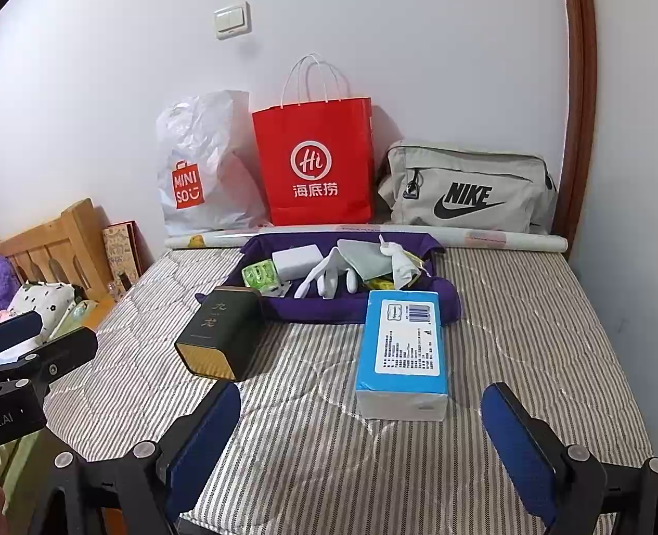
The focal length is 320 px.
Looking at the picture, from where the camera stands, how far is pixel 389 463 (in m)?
0.27

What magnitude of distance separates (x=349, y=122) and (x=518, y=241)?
40.3 centimetres

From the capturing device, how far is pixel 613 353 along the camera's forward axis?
316mm

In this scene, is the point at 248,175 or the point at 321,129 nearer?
the point at 321,129

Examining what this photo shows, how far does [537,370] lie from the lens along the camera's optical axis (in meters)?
0.33

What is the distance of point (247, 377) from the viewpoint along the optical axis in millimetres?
383

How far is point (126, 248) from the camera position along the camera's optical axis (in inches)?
36.59

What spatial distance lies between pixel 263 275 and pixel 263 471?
301 mm

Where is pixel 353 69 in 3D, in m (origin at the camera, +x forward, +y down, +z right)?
(0.617, -0.444, 0.043)

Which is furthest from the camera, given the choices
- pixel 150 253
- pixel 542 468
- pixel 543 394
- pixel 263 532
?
pixel 150 253

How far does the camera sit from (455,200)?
0.57 metres

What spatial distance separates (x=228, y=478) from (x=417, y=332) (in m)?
0.26

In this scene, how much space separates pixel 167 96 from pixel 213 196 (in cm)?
37.4

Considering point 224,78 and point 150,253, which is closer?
point 224,78

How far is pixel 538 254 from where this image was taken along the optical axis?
544mm

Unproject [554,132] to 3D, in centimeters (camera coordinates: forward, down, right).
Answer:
(58.3, -34.5, 53.1)

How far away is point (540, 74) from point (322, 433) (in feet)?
2.71

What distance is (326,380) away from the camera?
0.37 metres

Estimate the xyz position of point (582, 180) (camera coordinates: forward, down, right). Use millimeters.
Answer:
(572, -228, 599)

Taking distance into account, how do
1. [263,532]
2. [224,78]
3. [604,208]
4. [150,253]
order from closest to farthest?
[263,532]
[604,208]
[224,78]
[150,253]

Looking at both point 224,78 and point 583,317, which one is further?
point 224,78

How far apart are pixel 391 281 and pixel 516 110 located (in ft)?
1.74

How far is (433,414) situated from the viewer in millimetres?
288
